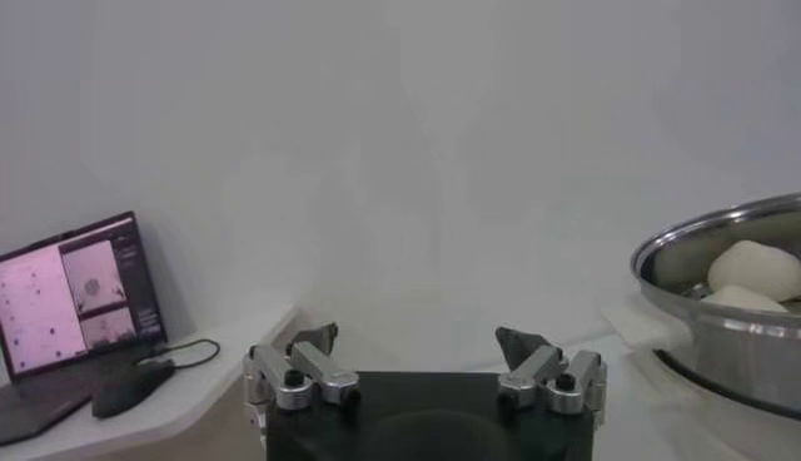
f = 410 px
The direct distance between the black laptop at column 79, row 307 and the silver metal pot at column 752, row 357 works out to 985 millimetres.
